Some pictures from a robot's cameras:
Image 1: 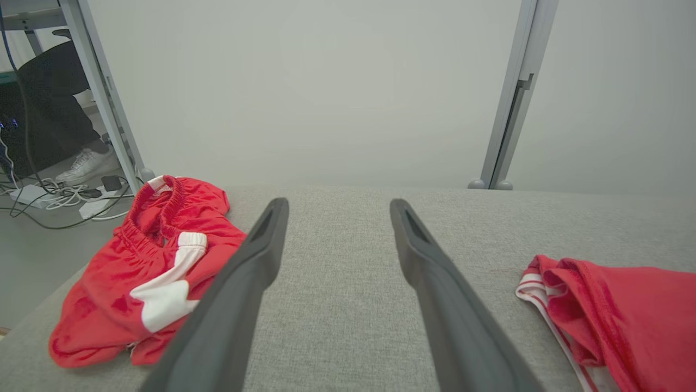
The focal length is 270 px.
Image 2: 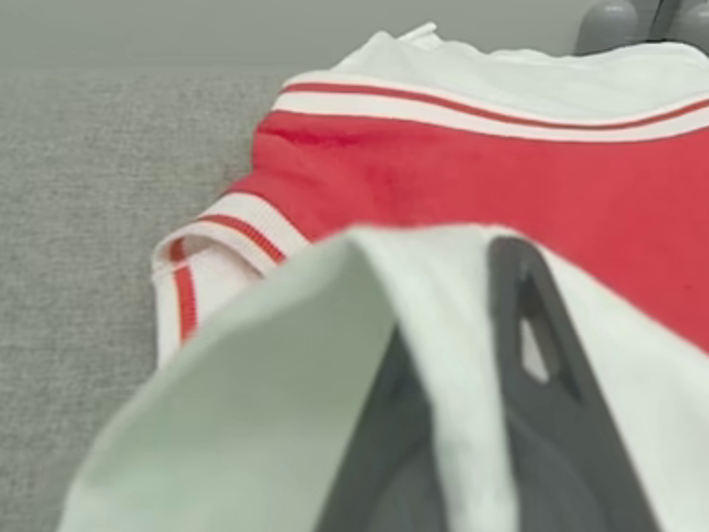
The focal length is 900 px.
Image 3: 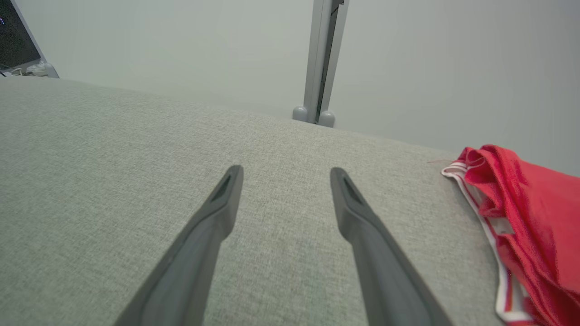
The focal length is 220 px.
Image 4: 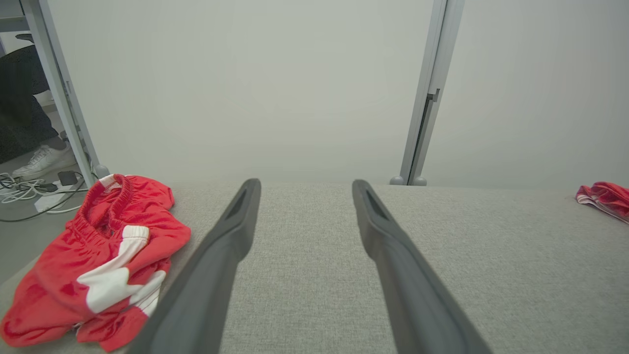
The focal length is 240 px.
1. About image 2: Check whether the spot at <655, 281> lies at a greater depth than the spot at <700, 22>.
no
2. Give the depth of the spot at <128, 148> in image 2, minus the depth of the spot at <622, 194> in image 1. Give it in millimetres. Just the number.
-413
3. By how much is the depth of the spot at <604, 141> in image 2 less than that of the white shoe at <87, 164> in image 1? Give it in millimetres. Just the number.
1027
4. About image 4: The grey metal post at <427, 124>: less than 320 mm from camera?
no
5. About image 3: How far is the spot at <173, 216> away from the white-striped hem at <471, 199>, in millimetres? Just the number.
239
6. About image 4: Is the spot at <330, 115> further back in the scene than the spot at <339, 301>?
yes
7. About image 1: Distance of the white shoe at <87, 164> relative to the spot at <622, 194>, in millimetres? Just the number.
2130
